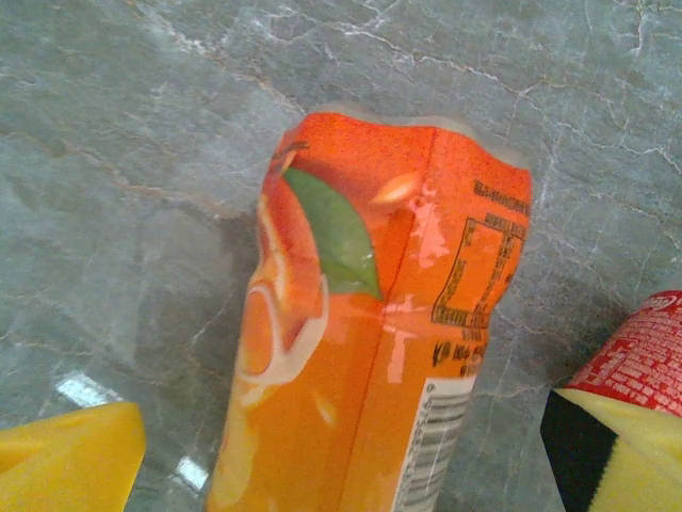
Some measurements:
- how far apart the surface at 544,289 and the orange-labelled bottle at 372,351
Answer in cm. Roughly is fine. Just the number.
= 10
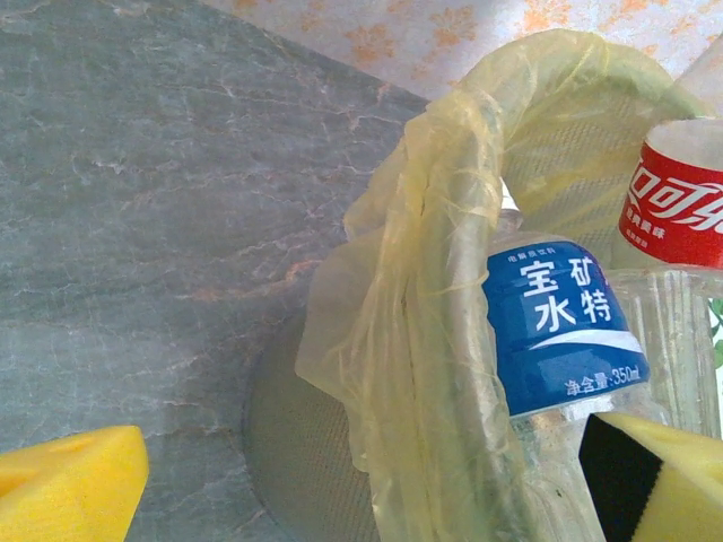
- how far apart the surface at 687,182 and the blue-labelled bottle at 559,328
Answer in cm. Roughly is fine. Just the number.
= 11
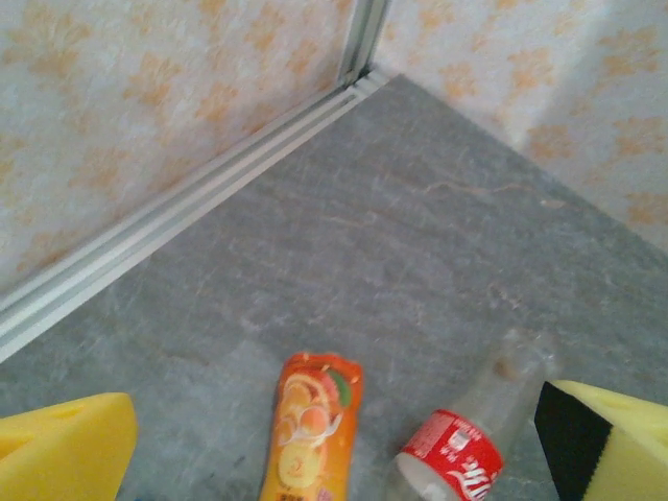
- how far apart the red-labelled bottle at 454,454 and the metal frame rail at 179,219
Answer in cm. Roughly is fine. Just the number.
= 31
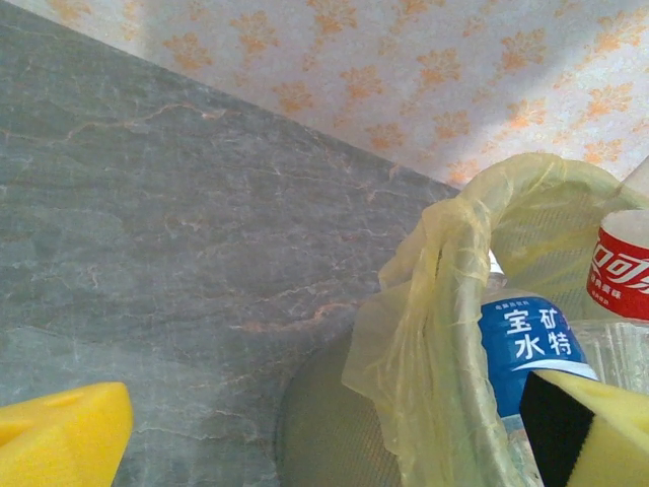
- how far apart the surface at 338,86 and the blue-labelled bottle at 527,340
Answer in cm. Roughly is fine. Just the number.
= 44
